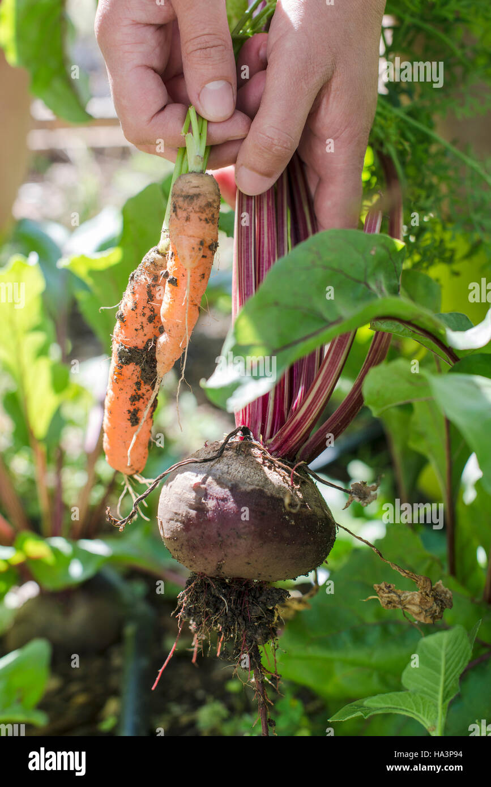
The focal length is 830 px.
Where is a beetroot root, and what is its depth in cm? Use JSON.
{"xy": [244, 516], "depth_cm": 27.7}
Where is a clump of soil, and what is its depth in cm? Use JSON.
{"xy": [231, 614], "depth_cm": 29.9}
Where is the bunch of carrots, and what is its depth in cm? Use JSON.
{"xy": [163, 306], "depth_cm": 31.3}
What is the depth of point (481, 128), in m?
0.45
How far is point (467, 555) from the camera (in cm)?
38.8
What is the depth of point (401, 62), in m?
0.40
